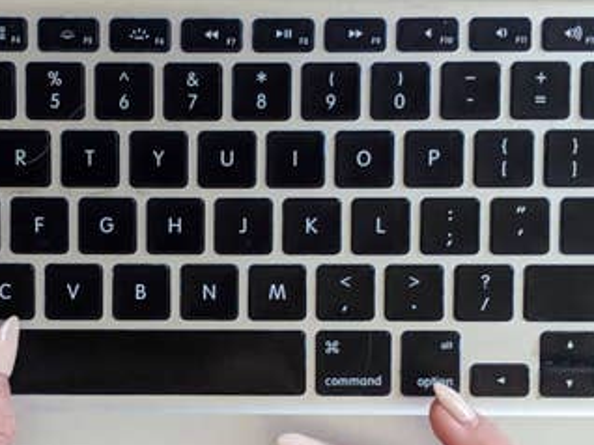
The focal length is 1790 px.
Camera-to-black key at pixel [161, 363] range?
49.8 cm
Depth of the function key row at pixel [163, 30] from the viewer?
49.5 cm
